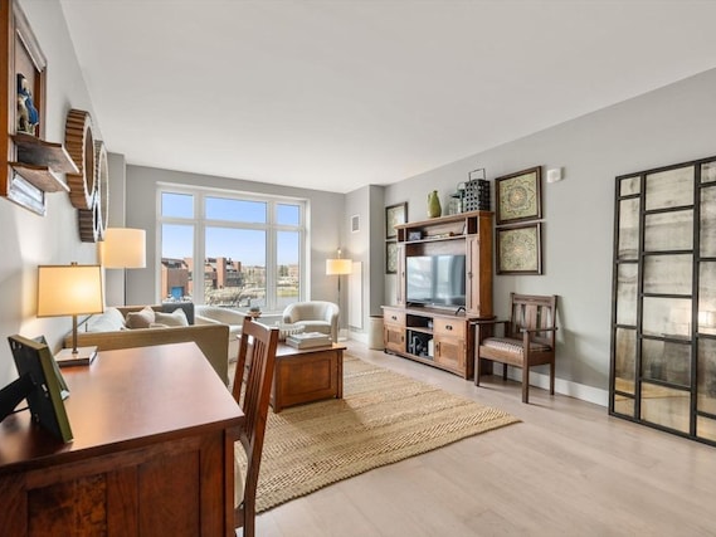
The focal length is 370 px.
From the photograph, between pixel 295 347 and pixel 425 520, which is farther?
pixel 295 347

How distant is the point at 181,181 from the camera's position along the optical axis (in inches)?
209

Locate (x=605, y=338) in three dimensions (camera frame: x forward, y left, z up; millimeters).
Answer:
(3215, -2159, -613)

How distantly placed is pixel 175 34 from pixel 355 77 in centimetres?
120

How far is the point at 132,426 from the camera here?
905mm

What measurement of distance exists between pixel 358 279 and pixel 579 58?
4397 mm

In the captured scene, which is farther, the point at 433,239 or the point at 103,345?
the point at 433,239

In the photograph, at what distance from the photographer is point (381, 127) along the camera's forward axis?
3.67 m

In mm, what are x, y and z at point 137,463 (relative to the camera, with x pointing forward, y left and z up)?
(863, 524, -463)

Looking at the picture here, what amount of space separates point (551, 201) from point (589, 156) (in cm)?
50

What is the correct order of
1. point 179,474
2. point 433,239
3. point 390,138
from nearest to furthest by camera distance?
point 179,474 → point 390,138 → point 433,239

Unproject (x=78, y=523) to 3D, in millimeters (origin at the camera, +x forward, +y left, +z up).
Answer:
(816, 629, -575)

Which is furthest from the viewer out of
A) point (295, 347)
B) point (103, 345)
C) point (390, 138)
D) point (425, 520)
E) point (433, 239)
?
point (433, 239)

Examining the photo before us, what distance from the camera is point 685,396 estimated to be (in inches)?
104

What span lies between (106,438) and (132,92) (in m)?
3.05

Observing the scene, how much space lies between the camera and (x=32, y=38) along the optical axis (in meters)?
1.36

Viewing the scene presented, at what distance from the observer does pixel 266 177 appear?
18.6 feet

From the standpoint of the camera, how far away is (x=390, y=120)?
350 centimetres

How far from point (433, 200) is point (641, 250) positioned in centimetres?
235

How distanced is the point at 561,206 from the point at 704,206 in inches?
42.6

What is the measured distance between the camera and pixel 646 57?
2487 millimetres

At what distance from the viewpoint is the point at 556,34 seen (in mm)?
2243

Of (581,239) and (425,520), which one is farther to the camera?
(581,239)
